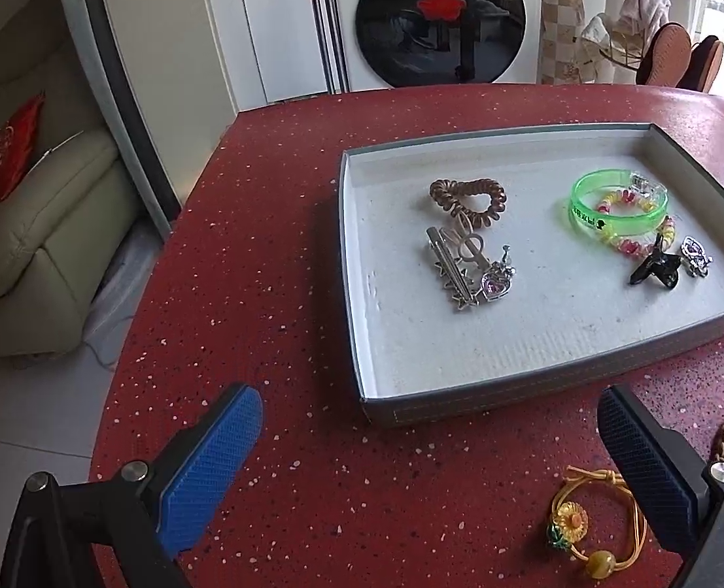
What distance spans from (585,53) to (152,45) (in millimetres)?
1092

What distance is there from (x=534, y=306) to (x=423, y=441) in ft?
0.335

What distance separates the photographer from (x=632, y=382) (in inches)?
7.08

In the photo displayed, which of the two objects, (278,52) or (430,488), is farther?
(278,52)

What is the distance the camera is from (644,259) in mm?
223

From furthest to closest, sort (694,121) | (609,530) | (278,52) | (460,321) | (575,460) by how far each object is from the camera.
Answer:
(278,52), (694,121), (460,321), (575,460), (609,530)

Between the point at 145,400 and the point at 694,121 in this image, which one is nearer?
the point at 145,400

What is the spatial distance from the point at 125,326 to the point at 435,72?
1191 millimetres

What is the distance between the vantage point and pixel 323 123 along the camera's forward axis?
42.6 cm

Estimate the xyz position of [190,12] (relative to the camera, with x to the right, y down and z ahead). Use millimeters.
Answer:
(-411, -600, 675)

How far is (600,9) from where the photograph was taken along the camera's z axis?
910 millimetres

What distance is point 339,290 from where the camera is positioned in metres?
0.260

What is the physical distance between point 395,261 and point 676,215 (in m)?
0.230

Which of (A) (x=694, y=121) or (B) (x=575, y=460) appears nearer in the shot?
(B) (x=575, y=460)

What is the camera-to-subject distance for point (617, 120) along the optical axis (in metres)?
0.354

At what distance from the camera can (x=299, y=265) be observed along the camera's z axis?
283 mm

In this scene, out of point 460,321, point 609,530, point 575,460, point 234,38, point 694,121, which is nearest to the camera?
point 609,530

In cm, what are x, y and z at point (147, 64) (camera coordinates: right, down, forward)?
(-54.1, -52.6, 75.4)

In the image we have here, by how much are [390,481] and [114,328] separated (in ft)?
3.782

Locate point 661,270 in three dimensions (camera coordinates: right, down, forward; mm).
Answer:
(186, -13, 202)

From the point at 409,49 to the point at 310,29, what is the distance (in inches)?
11.69

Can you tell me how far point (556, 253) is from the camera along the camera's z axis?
243 millimetres

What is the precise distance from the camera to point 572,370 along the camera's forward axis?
16.5 cm
